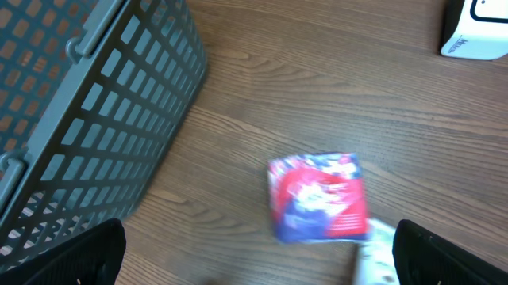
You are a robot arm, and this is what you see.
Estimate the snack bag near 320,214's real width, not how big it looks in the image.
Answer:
12.8 centimetres
